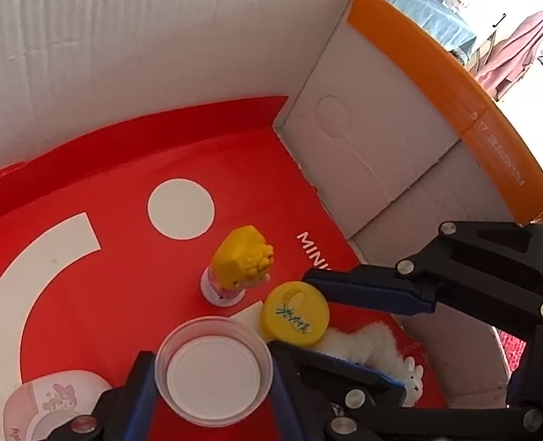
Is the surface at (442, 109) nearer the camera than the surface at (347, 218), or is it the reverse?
The surface at (442, 109)
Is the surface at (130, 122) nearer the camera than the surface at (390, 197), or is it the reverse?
The surface at (130, 122)
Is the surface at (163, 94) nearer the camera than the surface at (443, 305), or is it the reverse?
The surface at (163, 94)
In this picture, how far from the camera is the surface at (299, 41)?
0.157 meters
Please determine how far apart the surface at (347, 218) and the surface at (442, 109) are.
0.085 meters
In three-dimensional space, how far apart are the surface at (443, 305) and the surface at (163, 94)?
0.170 meters
